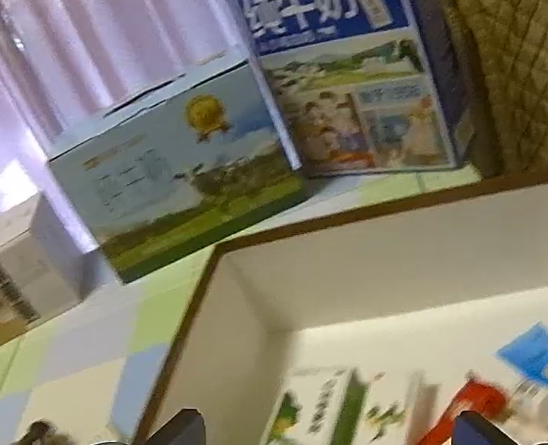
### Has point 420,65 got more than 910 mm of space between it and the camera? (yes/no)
No

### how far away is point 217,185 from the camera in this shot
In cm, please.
Somewhere near 70.8 cm.

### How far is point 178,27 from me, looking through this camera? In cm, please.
The depth is 155.6 cm.

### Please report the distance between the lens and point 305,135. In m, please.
Close to 0.741 m.

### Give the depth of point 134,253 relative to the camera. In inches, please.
Close to 28.9 in.

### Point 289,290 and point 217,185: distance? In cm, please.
Best guess: 24.0 cm.

